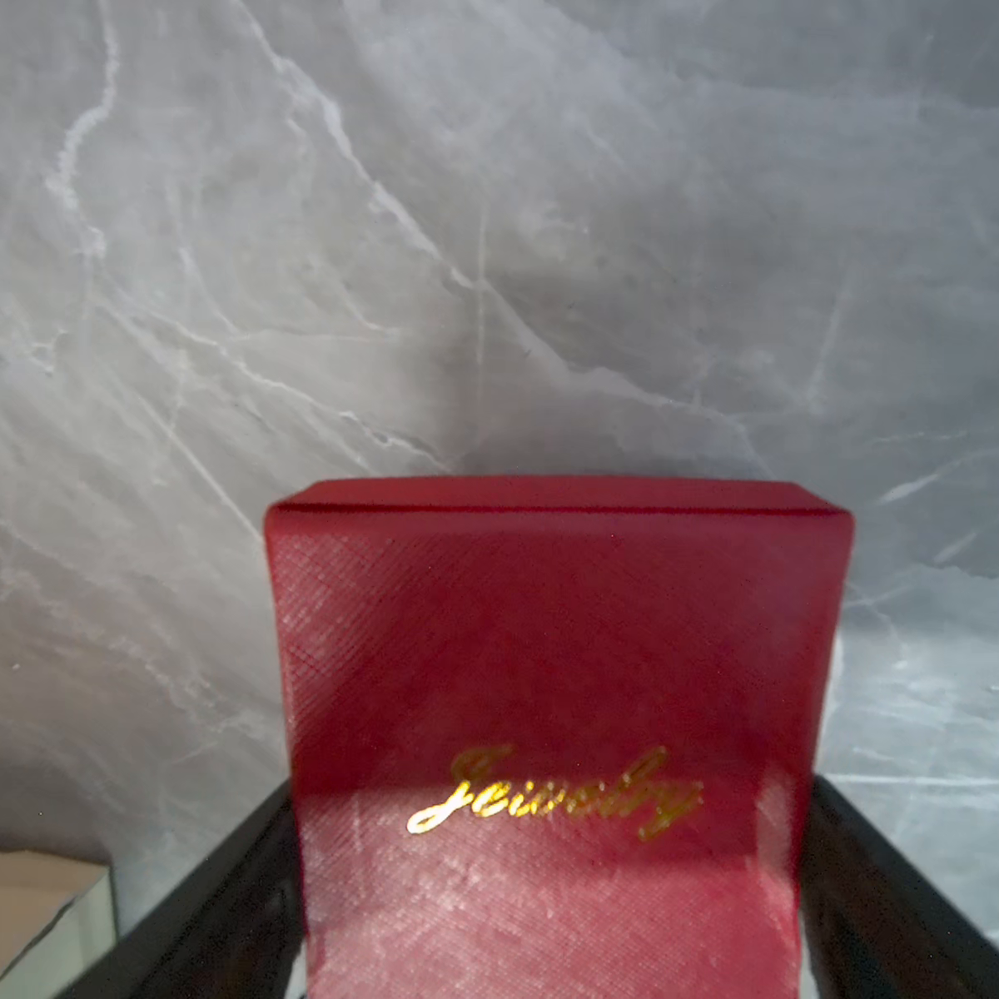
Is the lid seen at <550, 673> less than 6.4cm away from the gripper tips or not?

yes

